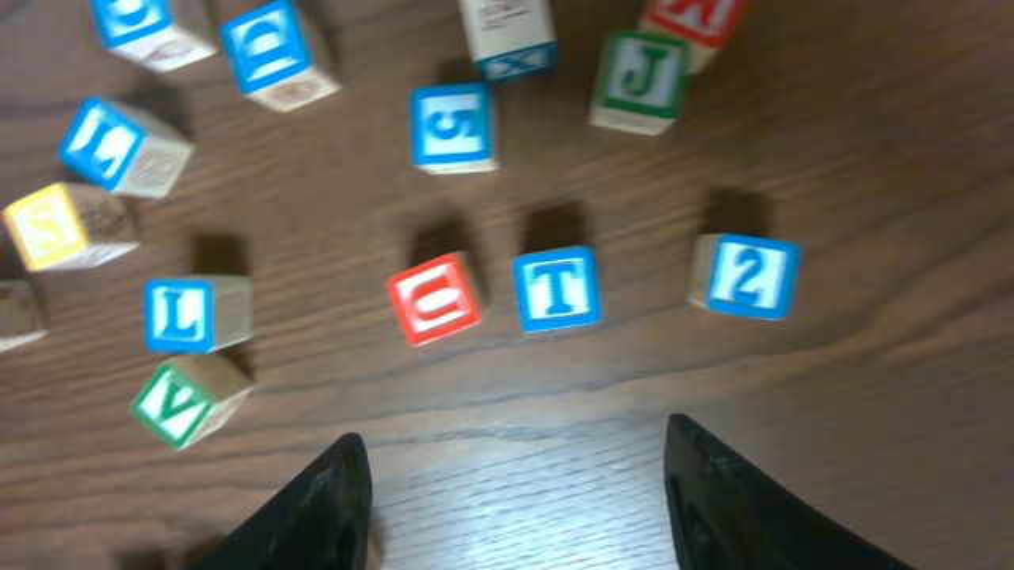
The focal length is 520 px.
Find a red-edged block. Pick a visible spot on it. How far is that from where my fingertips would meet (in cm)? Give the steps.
Where the fingertips would meet: pixel (500, 471), depth ≈ 9.5 cm
Red-edged block: pixel (431, 292), depth ≈ 20.6 cm
Forward = object depth - fingertip depth = 20.6 - 9.5 = 11.1 cm
Right of the fingertips ≈ -2.8 cm
Down from the fingertips ≈ -3.1 cm
Distance = sqrt(forward^2 + right^2 + down^2) = sqrt(11.1^2 + (-2.8)^2 + (-3.1)^2) = 11.9 cm
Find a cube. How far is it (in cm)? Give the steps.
Pixel: (276, 48)
Edges: (235, 73), (324, 40)
Size in the image = sqrt((324 - 235)^2 + (73 - 40)^2) = 95 px
Physical size ≈ 4.0 cm
Distance from the camera = focal length * physical size / size in the image = 520 * 4.0 / 95 = 21.9 cm
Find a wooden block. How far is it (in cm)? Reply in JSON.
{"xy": [195, 393], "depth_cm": 21.8}
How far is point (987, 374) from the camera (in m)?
0.219
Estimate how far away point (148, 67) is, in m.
0.241
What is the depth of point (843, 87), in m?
0.216
